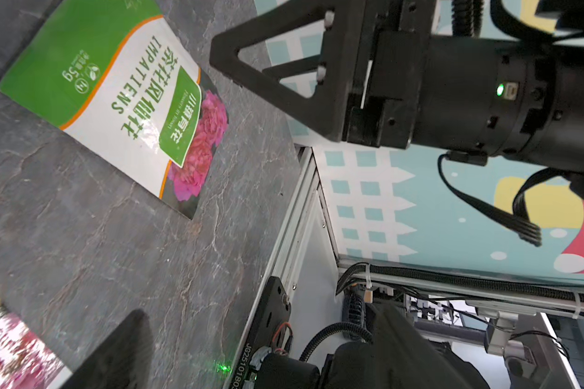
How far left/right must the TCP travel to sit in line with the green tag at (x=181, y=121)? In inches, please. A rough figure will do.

2 inches to the left, roughly.

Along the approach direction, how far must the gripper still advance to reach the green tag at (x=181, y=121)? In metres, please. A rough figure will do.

0.16 metres.

